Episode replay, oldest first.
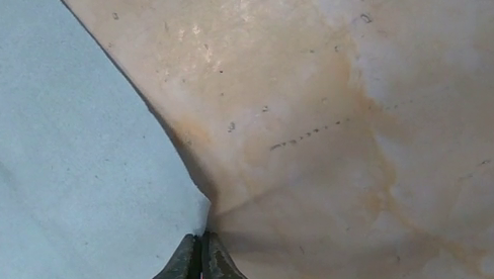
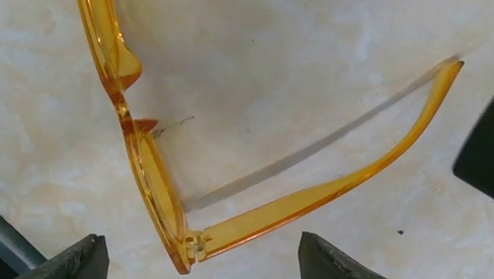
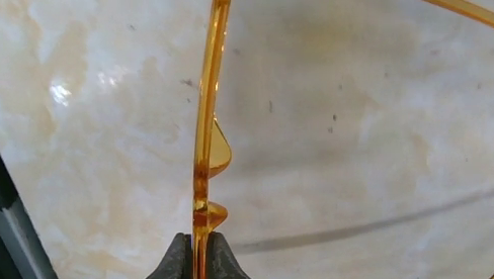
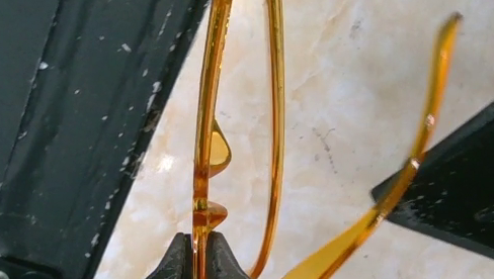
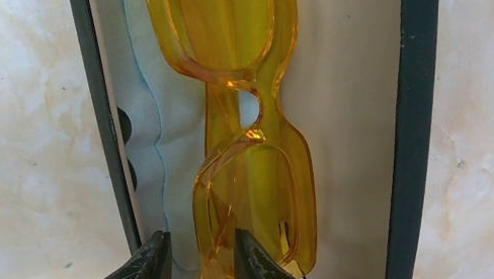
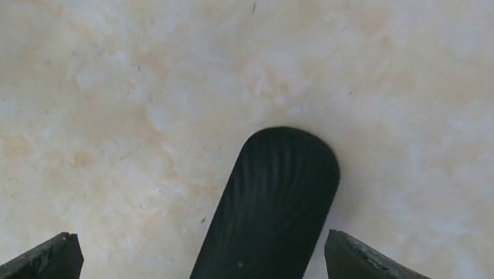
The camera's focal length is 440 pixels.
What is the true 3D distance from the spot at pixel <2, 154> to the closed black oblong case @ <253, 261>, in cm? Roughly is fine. 19 centimeters
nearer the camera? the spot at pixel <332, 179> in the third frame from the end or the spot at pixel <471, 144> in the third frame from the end The spot at pixel <471, 144> in the third frame from the end
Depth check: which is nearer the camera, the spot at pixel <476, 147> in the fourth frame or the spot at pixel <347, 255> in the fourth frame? The spot at pixel <476, 147> in the fourth frame
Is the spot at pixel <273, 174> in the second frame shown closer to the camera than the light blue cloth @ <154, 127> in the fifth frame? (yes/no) No
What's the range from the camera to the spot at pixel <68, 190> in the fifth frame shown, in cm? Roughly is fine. 16 centimeters
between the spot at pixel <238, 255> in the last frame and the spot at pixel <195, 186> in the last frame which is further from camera The spot at pixel <195, 186> in the last frame
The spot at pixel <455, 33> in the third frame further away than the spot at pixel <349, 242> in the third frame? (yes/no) No
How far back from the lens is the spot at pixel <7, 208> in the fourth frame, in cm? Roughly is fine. 24 centimeters
